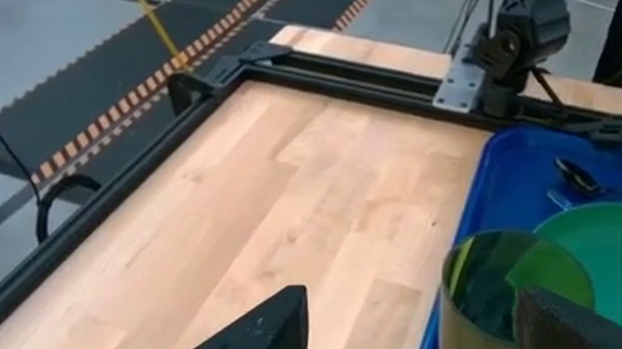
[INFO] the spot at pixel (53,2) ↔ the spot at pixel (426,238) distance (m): 3.187
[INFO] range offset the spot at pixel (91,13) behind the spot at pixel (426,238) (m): 2.471
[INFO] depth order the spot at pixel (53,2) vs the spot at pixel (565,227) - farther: spot at pixel (53,2)
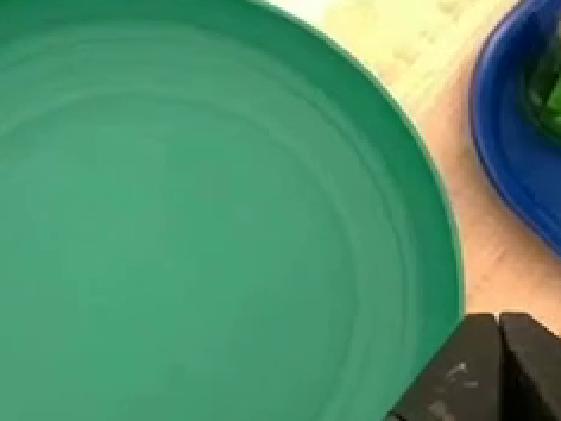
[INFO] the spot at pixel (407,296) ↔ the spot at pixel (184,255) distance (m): 0.096
